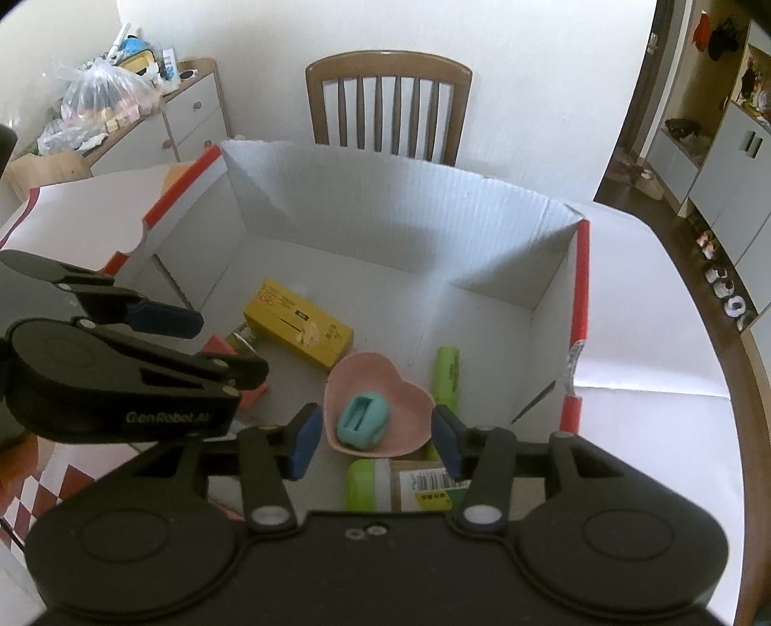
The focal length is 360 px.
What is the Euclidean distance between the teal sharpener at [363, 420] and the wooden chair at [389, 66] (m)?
0.958 m

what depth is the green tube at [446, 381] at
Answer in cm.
23.3 cm

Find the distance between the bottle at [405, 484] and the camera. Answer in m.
0.175 m

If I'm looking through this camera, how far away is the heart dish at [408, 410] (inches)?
8.7 in

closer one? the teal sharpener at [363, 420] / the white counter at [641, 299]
The teal sharpener

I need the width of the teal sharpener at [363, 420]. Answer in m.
0.028 m

